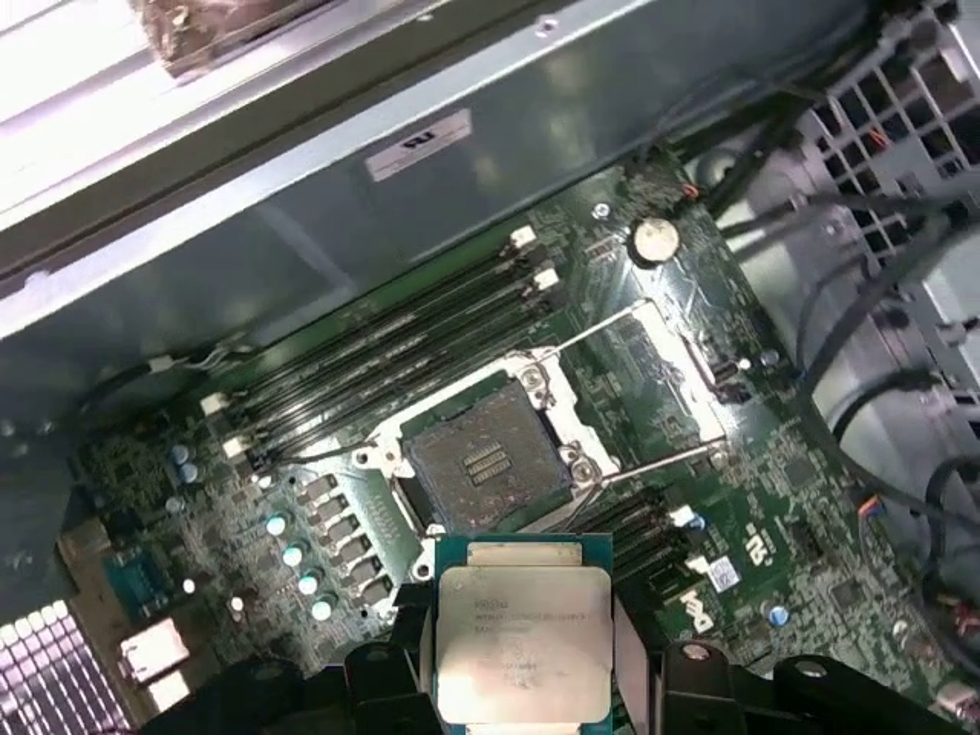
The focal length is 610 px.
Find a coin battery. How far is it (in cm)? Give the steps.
Position in the image: (654, 238)
Edge pixels: (626, 248), (680, 236)
Size in the image = √((680 − 626)² + (248 − 236)²) = 55 px
Physical size ≈ 2.4 cm
Distance from the camera = focal length × physical size ÷ size in the image = 610 × 2.4 ÷ 55 = 26.6 cm
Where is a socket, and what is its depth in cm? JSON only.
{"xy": [489, 450], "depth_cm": 26.8}
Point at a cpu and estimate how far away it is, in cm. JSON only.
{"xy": [521, 643], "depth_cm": 14.4}
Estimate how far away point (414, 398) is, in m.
0.271
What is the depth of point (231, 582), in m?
0.266
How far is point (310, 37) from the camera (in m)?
0.291
